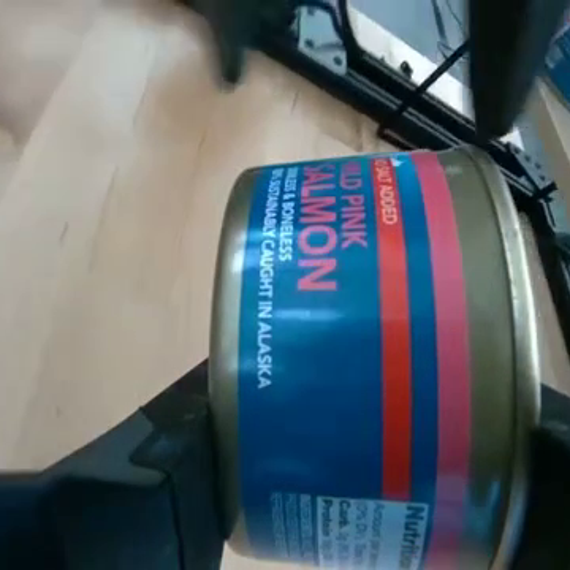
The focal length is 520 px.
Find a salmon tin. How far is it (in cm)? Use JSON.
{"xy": [372, 357], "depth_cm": 7.0}
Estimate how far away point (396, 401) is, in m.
0.070
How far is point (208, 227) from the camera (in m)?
0.318
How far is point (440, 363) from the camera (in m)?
0.069
